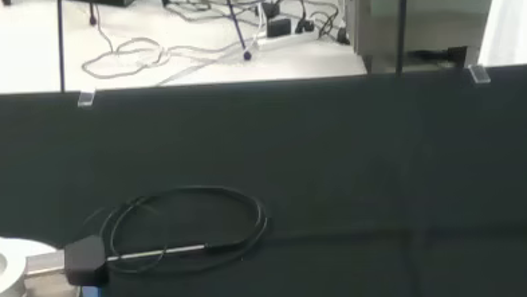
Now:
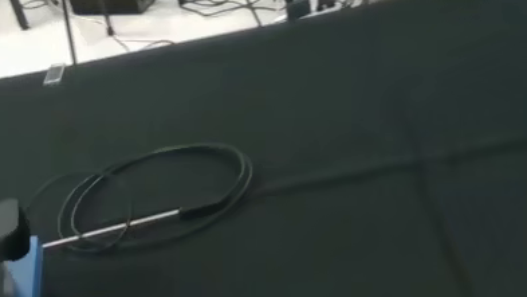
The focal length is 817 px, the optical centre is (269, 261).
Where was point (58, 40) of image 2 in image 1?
[40, 22]
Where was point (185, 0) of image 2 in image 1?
[169, 1]
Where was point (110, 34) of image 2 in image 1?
[93, 23]
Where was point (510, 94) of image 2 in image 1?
[482, 181]
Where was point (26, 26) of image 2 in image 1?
[8, 2]
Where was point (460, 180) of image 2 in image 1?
[438, 252]
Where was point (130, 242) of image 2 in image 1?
[162, 268]
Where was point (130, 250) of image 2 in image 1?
[163, 276]
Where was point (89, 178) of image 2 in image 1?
[124, 204]
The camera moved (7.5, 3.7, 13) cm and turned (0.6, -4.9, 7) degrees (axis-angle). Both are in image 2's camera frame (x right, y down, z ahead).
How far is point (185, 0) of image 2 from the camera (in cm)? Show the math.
Same point in image 1: (169, 1)
Lens distortion: small
Without the rotation = (169, 1) rotated by (-0.6, 4.9, -7) degrees = (209, 22)
Disparity in x = 209 - 185 = 24 px
Pixels from centre = 209 - 269 = -60 px
Depth = (focal length * move right - pixels from centre * move ahead) / disparity = (817 * 7.5 - (-60) * 13) / 24 = (6127.5 - (-780)) / 24 = 6907.5 / 24 = 287.8 cm
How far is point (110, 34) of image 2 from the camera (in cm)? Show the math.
Same point in image 1: (93, 23)
Lens distortion: small
Without the rotation = (93, 23) rotated by (-0.6, 4.9, -7) degrees = (139, 54)
Disparity in x = 139 - 110 = 29 px
Pixels from centre = 139 - 269 = -130 px
Depth = (focal length * move right - pixels from centre * move ahead) / disparity = (817 * 7.5 - (-130) * 13) / 29 = (6127.5 - (-1690)) / 29 = 7817.5 / 29 = 269.6 cm
